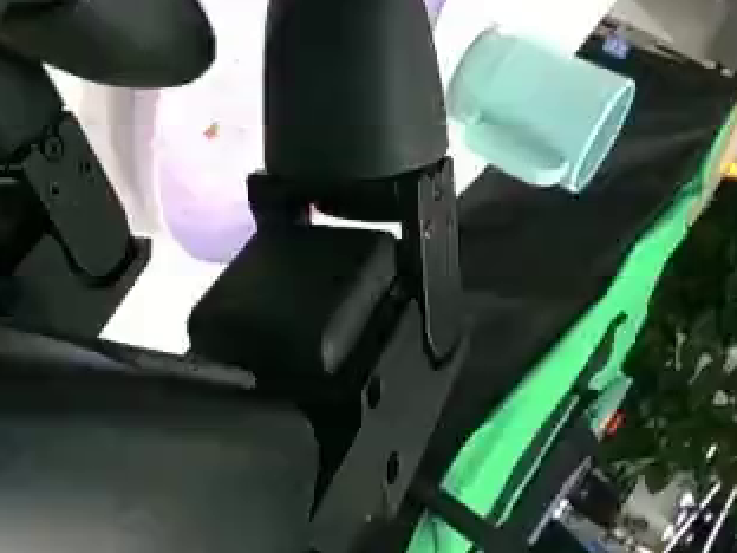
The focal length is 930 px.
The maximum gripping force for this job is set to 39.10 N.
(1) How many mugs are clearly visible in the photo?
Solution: One mug is clearly visible.
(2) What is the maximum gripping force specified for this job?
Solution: The maximum gripping force is 39.10 N.
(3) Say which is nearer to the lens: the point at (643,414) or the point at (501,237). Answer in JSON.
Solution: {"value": "point at (501,237)"}
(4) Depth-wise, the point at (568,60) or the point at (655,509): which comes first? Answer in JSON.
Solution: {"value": "point at (568,60)"}
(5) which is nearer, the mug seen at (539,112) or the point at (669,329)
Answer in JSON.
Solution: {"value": "mug seen at (539,112)"}
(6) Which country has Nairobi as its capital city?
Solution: Nairobi is the capital city of Kenya.
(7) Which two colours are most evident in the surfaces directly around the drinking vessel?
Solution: The surfaces around it are mainly white and black.
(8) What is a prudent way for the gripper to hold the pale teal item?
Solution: Gently, with a secure grip.
